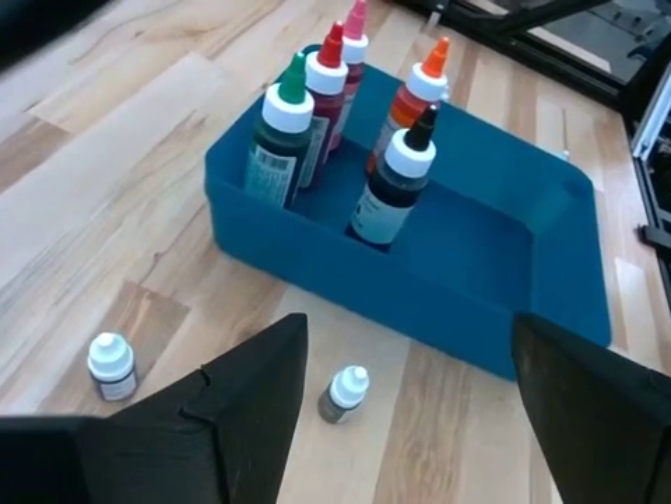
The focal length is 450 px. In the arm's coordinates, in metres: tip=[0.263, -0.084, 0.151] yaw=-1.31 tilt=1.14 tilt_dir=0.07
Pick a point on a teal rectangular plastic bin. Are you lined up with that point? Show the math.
Teal rectangular plastic bin: at (536, 266)
Going straight down, the gripper lands: below the image
Offset right in the image: about 0.197 m
Offset up in the image: about 0.200 m
Image right, in the arm's axes = (cos(yaw), sin(yaw)) = (cos(-1.31), sin(-1.31)) = (0.258, -0.966)
Image up, in the arm's axes = (-sin(yaw), cos(yaw)) = (0.966, 0.258)
Move = offset right * image right + offset up * image up = 0.197 * (0.258, -0.966) + 0.200 * (0.966, 0.258) = (0.244, -0.139) m
Goal = tip + move = (0.263, -0.084) + (0.244, -0.139) = (0.507, -0.223) m
Distance to move = sqrt(0.244^2 + (-0.139)^2) = 0.281 m
Lined up (within 0.02 m)? 0.281 >= 0.02, so no
